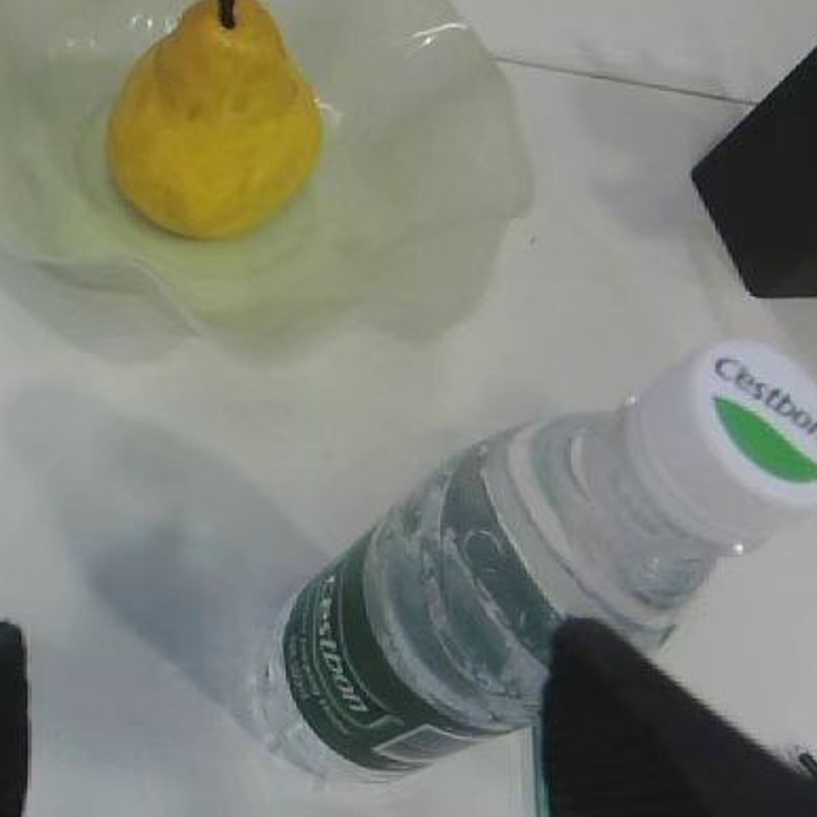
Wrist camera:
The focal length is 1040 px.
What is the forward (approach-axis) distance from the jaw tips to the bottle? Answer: 3.1 inches
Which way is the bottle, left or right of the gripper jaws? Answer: right
